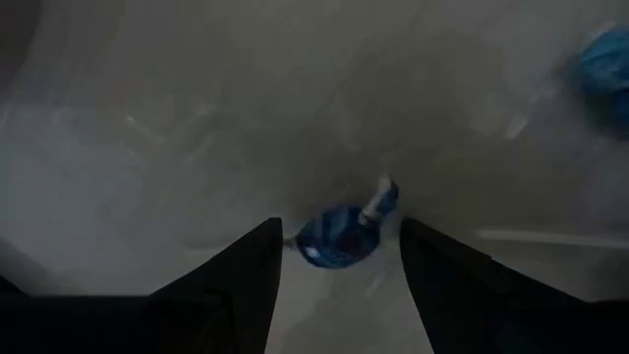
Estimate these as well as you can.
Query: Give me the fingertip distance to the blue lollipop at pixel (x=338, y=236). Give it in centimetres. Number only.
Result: 0.4
